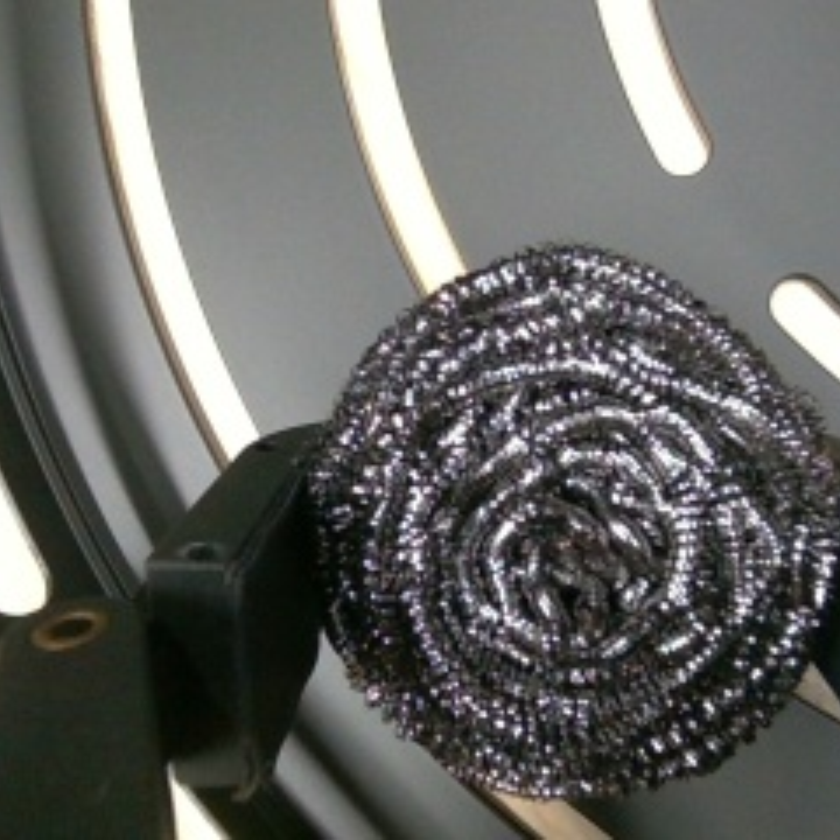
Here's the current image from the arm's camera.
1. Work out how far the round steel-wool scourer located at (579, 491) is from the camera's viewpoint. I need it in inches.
2.5
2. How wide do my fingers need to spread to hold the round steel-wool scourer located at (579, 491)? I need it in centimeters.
4.7
